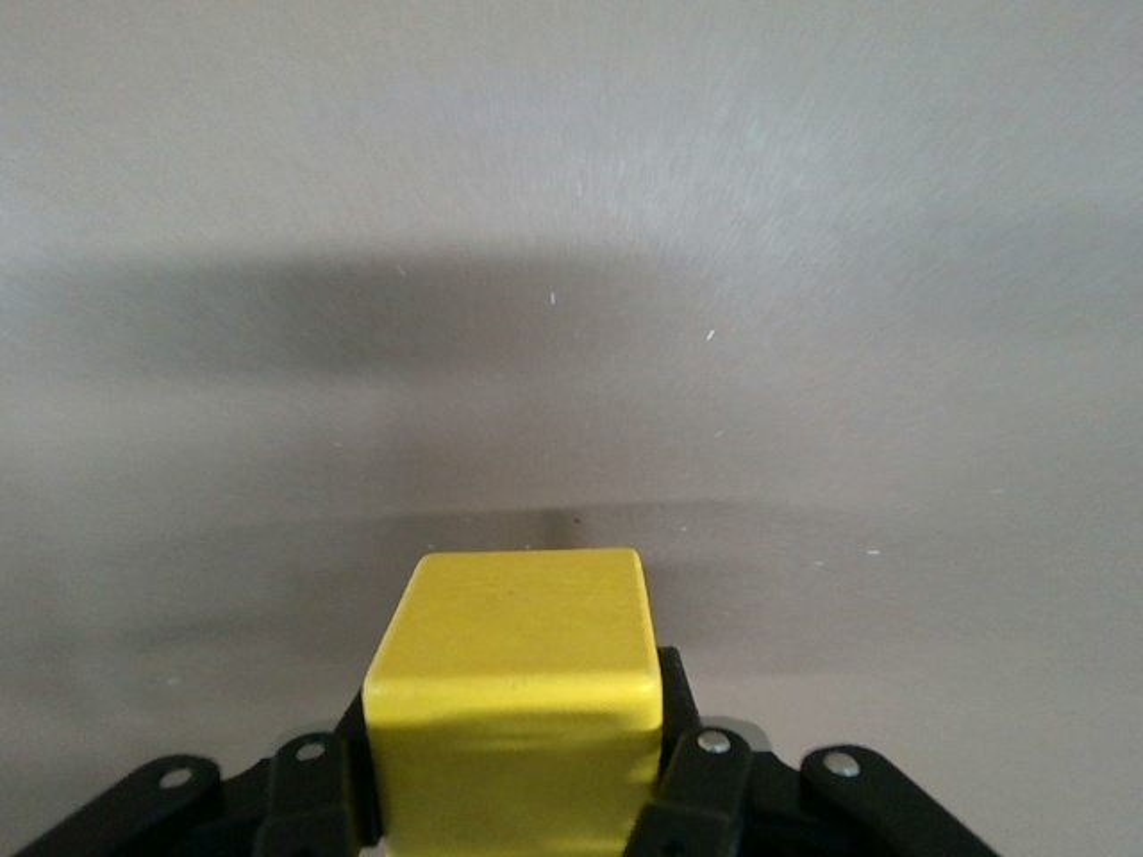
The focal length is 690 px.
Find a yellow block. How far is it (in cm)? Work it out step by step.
Position in the image: (513, 691)
Opposite edges: (365, 710), (660, 701)
Span in pixels = √((660 - 365)² + (710 - 701)²) = 295 px
True span ≈ 5.0 cm
Depth = focal length · true span / span in pixels = 690 · 5.0 / 295 = 11.7 cm
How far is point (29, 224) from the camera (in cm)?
17.2
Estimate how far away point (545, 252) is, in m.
0.176
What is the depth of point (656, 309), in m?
0.180
